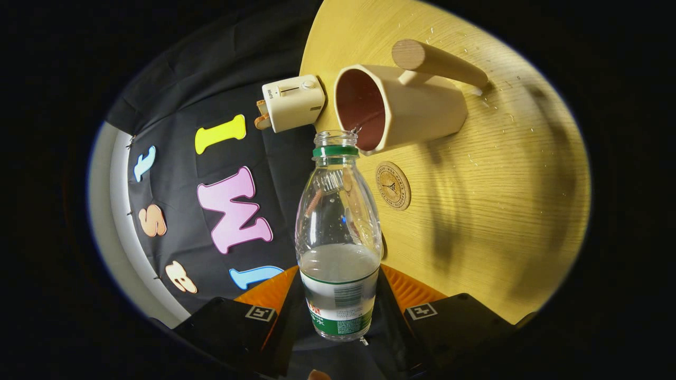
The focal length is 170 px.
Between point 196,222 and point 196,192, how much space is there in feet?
0.50

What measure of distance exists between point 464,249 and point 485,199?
0.11 meters

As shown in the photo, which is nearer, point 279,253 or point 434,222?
point 434,222

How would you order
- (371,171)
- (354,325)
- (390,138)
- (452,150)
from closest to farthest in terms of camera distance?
(354,325) → (390,138) → (452,150) → (371,171)

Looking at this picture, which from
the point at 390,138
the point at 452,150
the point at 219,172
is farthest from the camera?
the point at 219,172

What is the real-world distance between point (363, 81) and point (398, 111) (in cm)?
7.9

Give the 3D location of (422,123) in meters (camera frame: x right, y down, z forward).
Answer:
(0.080, -0.085, 0.146)

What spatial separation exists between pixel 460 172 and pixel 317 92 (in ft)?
1.39

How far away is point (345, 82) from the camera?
0.511ft

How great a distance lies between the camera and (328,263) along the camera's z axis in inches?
3.93

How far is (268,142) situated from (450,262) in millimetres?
794

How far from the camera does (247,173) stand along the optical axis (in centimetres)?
63.8

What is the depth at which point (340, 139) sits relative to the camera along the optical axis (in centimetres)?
10.7

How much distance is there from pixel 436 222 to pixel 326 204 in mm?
253

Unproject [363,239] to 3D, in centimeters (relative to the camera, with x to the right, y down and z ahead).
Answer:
(1.3, 3.1, 10.5)

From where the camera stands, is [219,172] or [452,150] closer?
[452,150]

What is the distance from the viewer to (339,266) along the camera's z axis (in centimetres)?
9.9

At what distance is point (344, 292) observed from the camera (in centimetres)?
9.8

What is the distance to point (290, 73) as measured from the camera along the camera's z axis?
73.9 centimetres

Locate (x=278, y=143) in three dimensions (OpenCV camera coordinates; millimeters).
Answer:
(-280, -265, 683)

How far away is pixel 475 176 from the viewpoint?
0.19m

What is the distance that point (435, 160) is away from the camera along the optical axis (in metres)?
0.24

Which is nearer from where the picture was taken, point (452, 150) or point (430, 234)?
point (452, 150)
